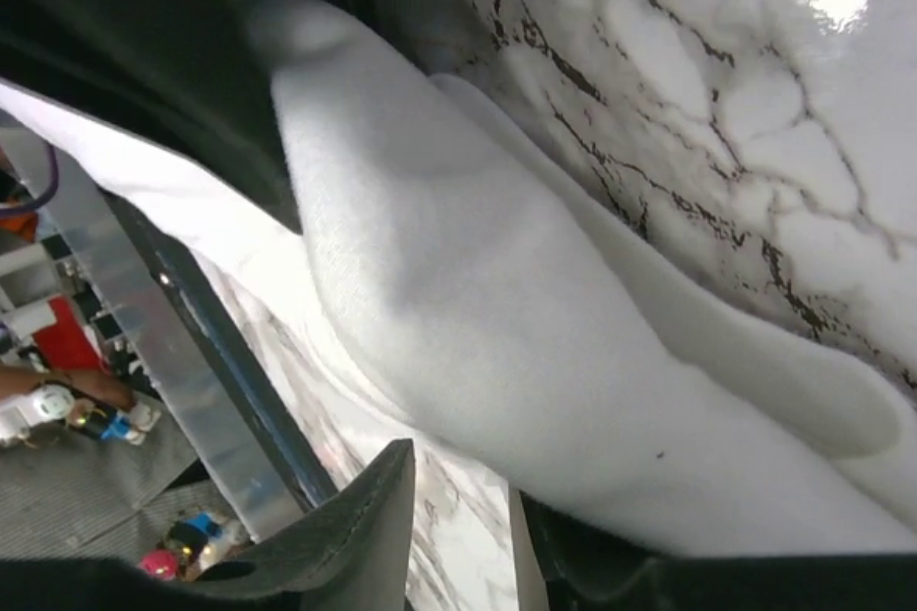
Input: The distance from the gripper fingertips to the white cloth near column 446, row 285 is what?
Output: 70 mm
